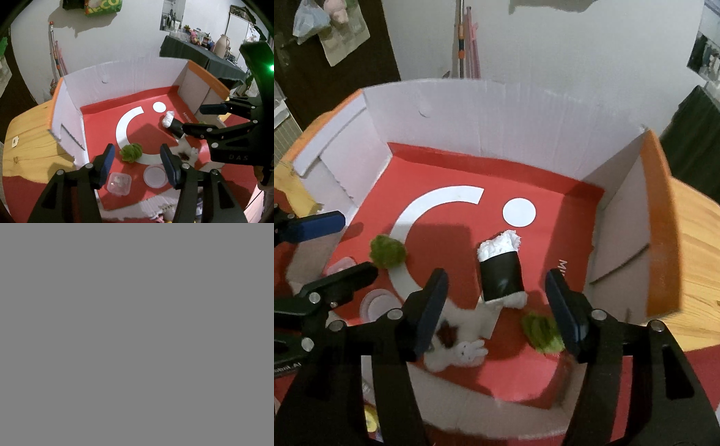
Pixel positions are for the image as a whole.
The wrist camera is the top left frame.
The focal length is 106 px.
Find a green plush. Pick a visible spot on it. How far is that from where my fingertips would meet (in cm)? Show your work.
Where the fingertips would meet: pixel (136, 145), depth ≈ 13.1 cm
Green plush: pixel (131, 152), depth ≈ 15.5 cm
Ahead = object depth - fingertip depth = 15.5 - 13.1 = 2.4 cm
Right of the fingertips ≈ -0.9 cm
Down from the fingertips ≈ 1.8 cm
Straight-line distance = √(ahead² + right² + down²) = √(2.4² + (-0.9)² + 1.8²) = 3.1 cm
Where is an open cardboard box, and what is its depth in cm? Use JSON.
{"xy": [120, 82], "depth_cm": 19.8}
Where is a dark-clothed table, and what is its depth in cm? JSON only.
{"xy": [197, 53], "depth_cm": 62.9}
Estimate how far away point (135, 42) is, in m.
0.92
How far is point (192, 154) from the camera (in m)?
0.16
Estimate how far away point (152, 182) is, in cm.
14.1
